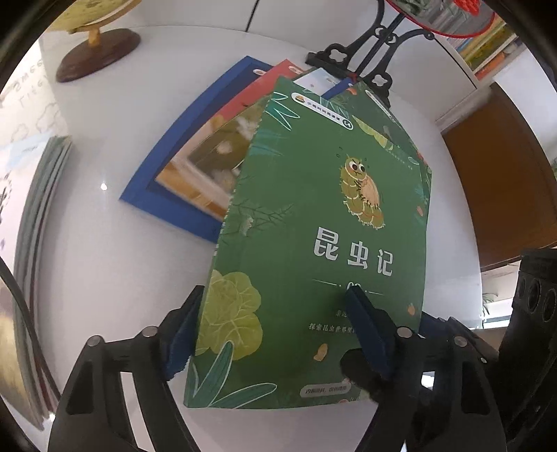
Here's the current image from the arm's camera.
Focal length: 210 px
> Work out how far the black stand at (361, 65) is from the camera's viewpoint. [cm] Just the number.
22.2
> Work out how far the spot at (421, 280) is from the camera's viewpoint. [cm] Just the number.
13.9
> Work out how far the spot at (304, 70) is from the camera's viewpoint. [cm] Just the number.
22.2
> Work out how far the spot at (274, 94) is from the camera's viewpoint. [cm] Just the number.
12.5
